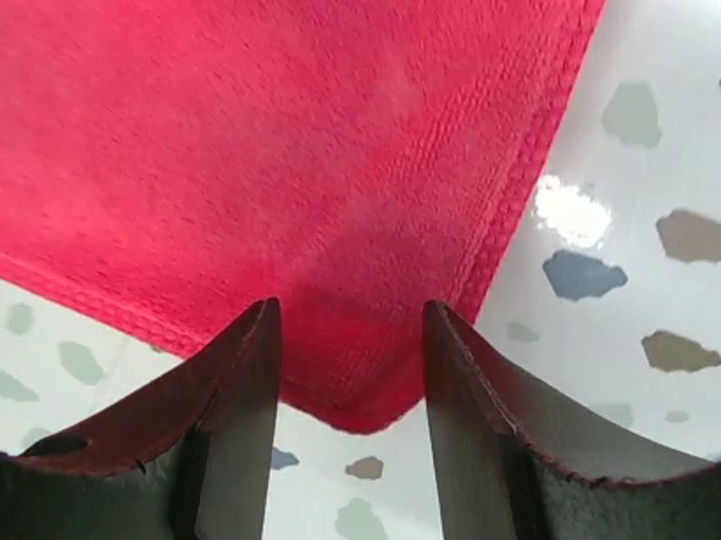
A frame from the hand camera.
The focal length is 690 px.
> Please find the distance between the towel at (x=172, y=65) and the gripper's fingertips. No need to be exact. Write numbers in words.
seven centimetres
